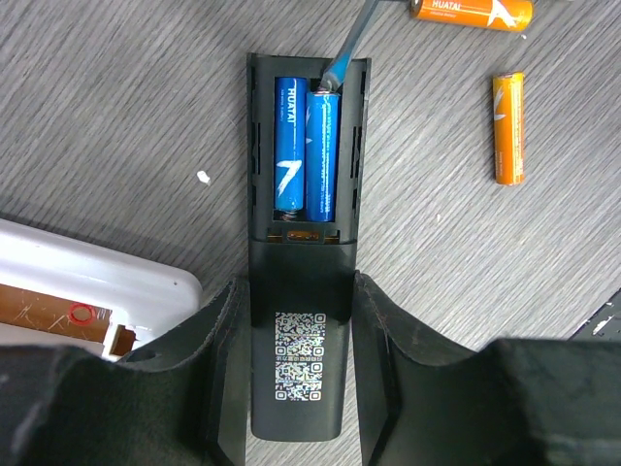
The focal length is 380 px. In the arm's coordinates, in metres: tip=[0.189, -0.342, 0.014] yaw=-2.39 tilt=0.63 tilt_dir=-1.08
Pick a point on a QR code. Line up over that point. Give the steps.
QR code: at (301, 332)
Spot straight below the gripper: (302, 281)
Gap right in the picture: about -0.002 m
Gap up in the picture: about -0.016 m
Picture right, in the arm's axes = (cos(yaw), sin(yaw)) = (cos(-2.39), sin(-2.39)) = (-0.731, -0.683)
Picture up, in the arm's axes = (-sin(yaw), cos(yaw)) = (0.683, -0.731)
Move = gap right * picture right + gap up * picture up = -0.002 * (-0.731, -0.683) + (-0.016) * (0.683, -0.731) = (-0.009, 0.013) m
New position = tip + move = (0.189, -0.342) + (-0.009, 0.013) = (0.180, -0.329) m
Distance to move = sqrt((-0.009)^2 + 0.013^2) = 0.016 m
Lined up to begin with (within 0.02 m)? 0.016 < 0.02, so yes
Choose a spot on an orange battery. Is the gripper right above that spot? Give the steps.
Orange battery: at (506, 15)
Spot straight below the gripper: (302, 281)
Gap right in the picture: about 0.072 m
Gap up in the picture: about 0.097 m
Picture right, in the arm's axes = (cos(yaw), sin(yaw)) = (cos(-2.39), sin(-2.39)) = (-0.731, -0.683)
Picture up, in the arm's axes = (-sin(yaw), cos(yaw)) = (0.683, -0.731)
Move = gap right * picture right + gap up * picture up = 0.072 * (-0.731, -0.683) + 0.097 * (0.683, -0.731) = (0.014, -0.120) m
New position = tip + move = (0.189, -0.342) + (0.014, -0.120) = (0.203, -0.462) m
Distance to move = sqrt(0.014^2 + (-0.120)^2) = 0.121 m
Lined up (within 0.02 m)? 0.121 >= 0.02, so no
